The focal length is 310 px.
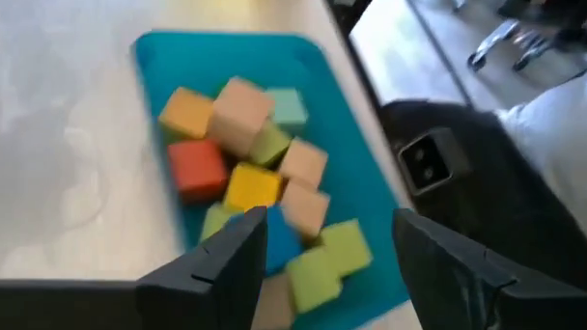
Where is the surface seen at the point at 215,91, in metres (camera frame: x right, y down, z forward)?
(-0.058, -0.055, 0.232)

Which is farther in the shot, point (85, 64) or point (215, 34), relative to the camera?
point (85, 64)

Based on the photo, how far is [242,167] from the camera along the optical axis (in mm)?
202

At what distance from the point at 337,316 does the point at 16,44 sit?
11.32 inches

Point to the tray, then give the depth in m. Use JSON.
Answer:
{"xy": [175, 50], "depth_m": 0.194}

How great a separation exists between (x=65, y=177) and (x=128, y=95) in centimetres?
7.6

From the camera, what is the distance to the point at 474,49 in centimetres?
226.9

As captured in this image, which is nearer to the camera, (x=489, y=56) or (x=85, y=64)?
(x=85, y=64)

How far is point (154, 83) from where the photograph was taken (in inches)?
7.45

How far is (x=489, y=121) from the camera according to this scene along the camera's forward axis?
53.1 centimetres

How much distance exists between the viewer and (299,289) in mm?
185

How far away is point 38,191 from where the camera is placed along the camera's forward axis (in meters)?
0.185

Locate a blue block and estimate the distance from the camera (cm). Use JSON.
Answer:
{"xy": [283, 240], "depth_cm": 17.6}

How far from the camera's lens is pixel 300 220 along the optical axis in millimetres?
205

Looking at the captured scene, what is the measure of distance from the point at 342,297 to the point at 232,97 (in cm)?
14.5

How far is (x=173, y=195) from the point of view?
21.4 centimetres

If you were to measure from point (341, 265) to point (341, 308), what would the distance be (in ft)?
0.085

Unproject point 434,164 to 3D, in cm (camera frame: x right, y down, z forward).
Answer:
(11.8, 0.0, 26.0)

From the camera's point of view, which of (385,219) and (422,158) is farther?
(422,158)
